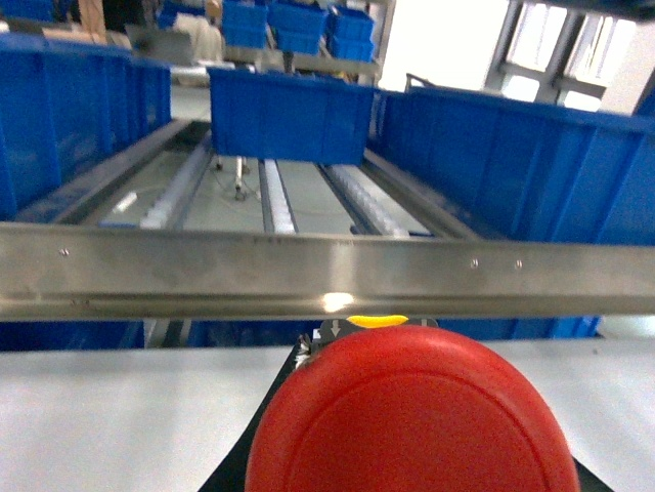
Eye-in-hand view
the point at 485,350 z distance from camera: 8 cm.
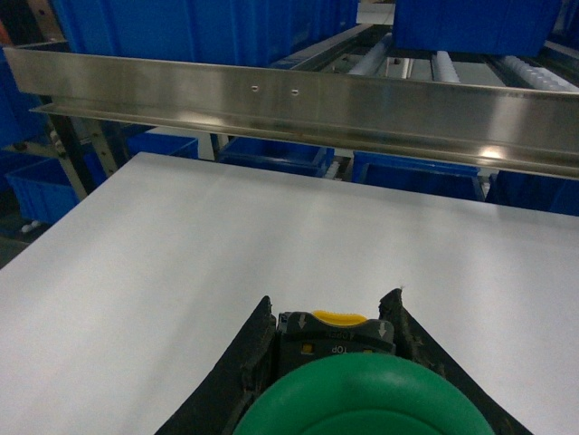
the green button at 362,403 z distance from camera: 6 cm.
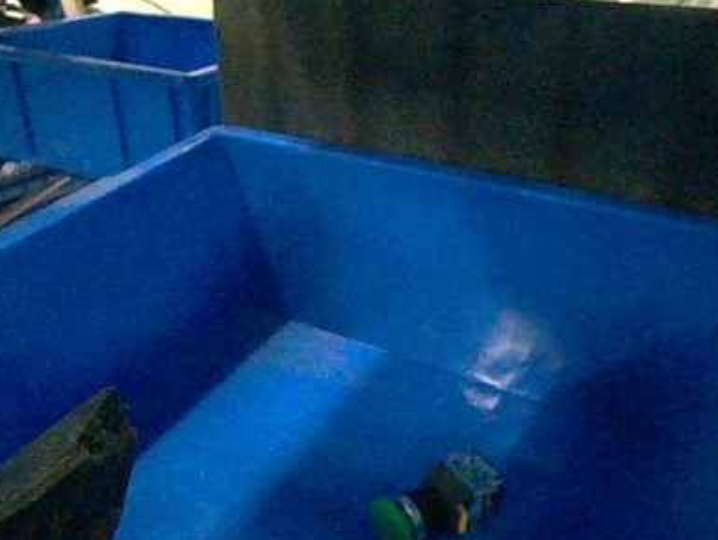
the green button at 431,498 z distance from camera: 44 cm.
